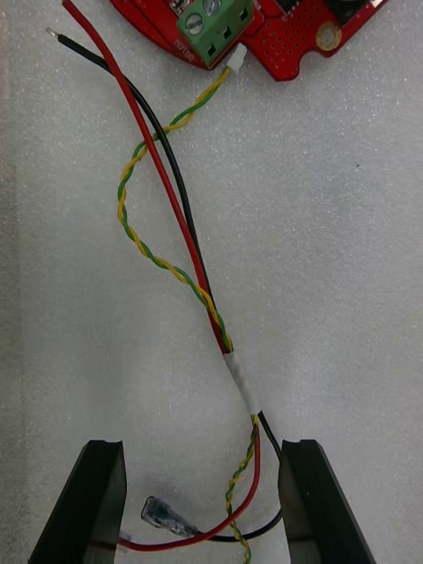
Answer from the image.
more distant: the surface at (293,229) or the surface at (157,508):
surface at (157,508)
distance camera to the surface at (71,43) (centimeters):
9
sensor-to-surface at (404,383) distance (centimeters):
12
